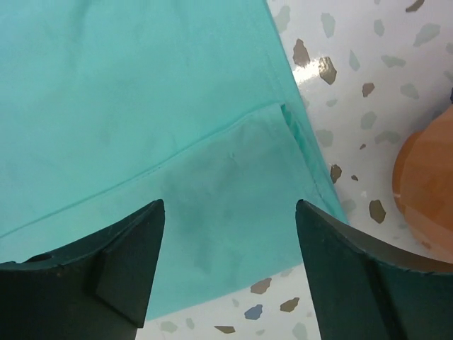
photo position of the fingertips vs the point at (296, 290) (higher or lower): Higher
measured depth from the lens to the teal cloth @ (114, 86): 21.6 cm
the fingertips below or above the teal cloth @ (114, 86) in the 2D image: Below
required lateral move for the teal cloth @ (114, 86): Left
